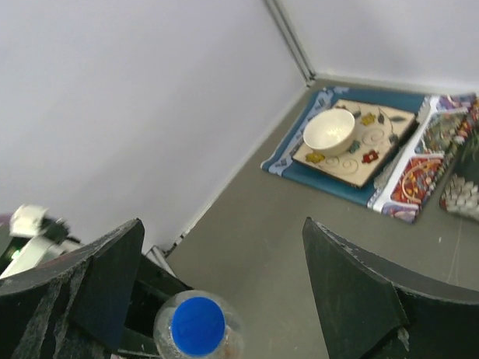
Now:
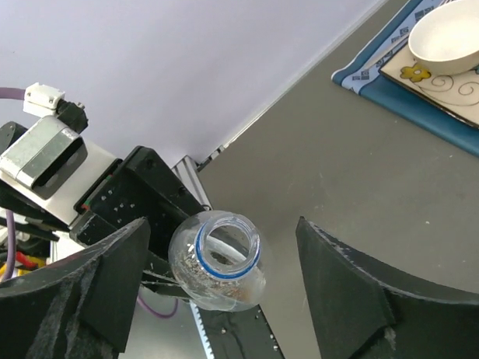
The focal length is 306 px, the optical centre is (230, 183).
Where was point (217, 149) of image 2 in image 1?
[180, 236]
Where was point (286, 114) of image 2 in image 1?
[232, 198]
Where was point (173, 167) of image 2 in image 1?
[144, 255]
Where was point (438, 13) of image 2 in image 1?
[318, 119]
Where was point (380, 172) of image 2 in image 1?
hidden
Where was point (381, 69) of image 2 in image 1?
[293, 157]
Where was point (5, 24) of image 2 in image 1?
[7, 157]
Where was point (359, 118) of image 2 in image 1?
[285, 193]
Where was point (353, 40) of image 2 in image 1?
[271, 139]
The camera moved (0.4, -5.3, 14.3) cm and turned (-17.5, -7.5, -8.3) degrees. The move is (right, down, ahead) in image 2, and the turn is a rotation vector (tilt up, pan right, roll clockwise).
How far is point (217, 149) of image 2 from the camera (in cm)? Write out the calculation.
Same point in image 1: (180, 236)
Lens distortion: small
With the camera's turn undone = (180, 236) rotated by (17.5, 7.5, 8.3) degrees = (221, 137)
Disparity in y = 137 - 149 = -12 px
Pixels from centre = 137 - 183 = -46 px
Depth = (focal length * move down - pixels from centre * move ahead) / disparity = (306 * (-5.3) - (-46) * 14.3) / (-12) = (-1621.8 - (-657.8)) / (-12) = -964 / (-12) = 80.3 cm
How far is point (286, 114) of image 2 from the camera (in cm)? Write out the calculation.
Same point in image 1: (232, 198)
Lens distortion: small
With the camera's turn undone = (232, 198) rotated by (17.5, 7.5, 8.3) degrees = (278, 106)
Disparity in x = 278 - 286 = -8 px, too small to triangulate
Depth by eye ≈ 66.1 cm
